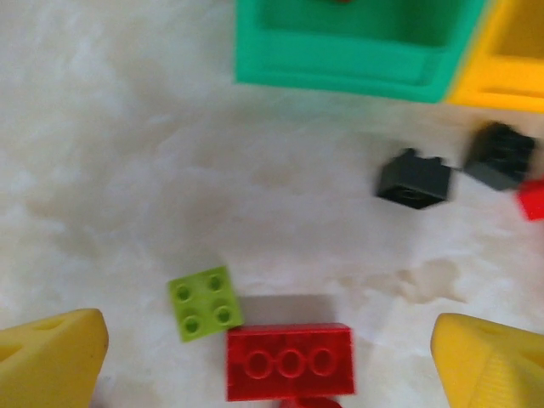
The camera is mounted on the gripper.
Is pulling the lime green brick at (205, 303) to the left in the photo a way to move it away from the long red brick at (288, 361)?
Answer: Yes.
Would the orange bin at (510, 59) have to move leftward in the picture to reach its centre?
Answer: Yes.
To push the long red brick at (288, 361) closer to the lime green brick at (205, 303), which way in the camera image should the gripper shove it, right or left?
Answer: Left.
